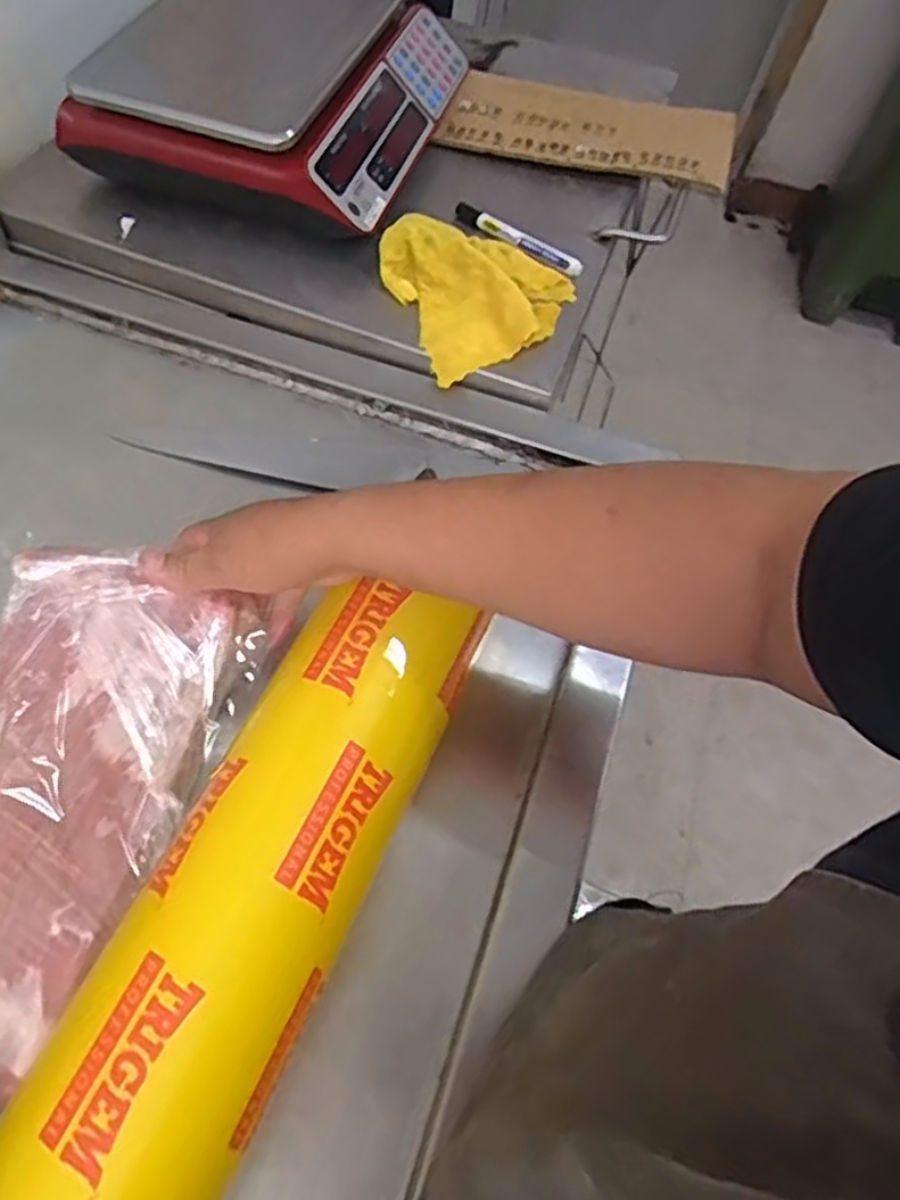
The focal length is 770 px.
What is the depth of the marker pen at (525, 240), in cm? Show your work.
Opposite edges: (455, 210), (581, 272)
True size across the line of sight: about 13.7 cm
Apparent size = sqrt((581 - 455)^2 + (272 - 210)^2) = 140 px
Depth = focal length * true size / apparent size = 770 * 13.7 / 140 = 75.3 cm
